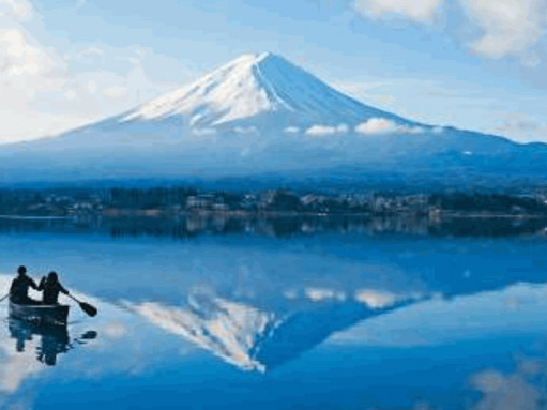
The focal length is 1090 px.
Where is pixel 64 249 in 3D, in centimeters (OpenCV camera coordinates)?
(-671, 144, 3491)

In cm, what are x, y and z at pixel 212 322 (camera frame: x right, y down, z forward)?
(-100, 193, 1782)

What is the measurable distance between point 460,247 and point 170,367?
1058 inches

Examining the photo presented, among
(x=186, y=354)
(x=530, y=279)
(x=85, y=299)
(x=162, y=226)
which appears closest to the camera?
(x=186, y=354)

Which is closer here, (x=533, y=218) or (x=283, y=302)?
(x=283, y=302)

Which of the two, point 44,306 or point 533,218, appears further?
point 533,218

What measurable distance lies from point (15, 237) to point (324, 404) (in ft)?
110

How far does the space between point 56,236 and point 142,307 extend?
84.6 ft

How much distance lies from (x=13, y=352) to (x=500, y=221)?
58.0 metres

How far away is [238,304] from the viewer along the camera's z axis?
67.8ft

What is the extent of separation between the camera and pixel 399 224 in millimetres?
61914

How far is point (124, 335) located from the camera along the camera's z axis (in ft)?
52.8

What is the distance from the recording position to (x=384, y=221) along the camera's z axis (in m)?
67.8

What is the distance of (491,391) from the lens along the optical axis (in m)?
12.4

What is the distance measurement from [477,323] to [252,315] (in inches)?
153

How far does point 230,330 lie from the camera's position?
17057 millimetres

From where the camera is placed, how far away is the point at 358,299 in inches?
854

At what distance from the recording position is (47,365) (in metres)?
13.6

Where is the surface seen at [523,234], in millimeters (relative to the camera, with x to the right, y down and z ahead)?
(11213, 1342, 48826)

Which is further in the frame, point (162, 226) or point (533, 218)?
point (533, 218)

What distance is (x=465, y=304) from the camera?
21.0 meters

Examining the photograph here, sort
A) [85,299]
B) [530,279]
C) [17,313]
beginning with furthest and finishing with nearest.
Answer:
1. [530,279]
2. [85,299]
3. [17,313]

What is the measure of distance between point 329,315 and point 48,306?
5.02m
